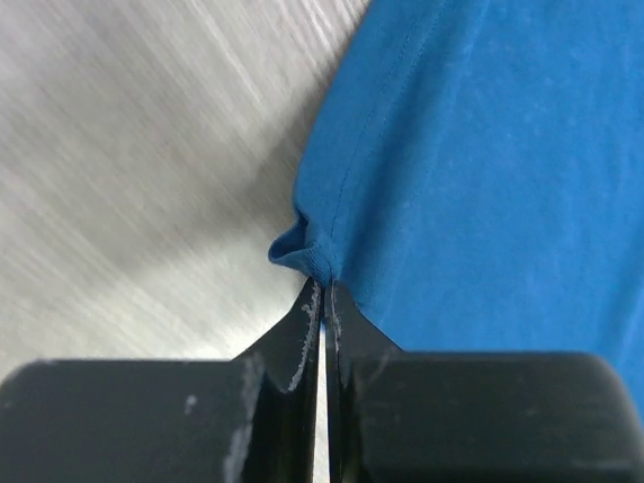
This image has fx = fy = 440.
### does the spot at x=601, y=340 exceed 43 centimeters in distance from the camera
nope

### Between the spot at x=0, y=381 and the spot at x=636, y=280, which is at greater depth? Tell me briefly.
The spot at x=636, y=280, it's more distant.

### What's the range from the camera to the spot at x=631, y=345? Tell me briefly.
Depth: 30.9 centimeters.

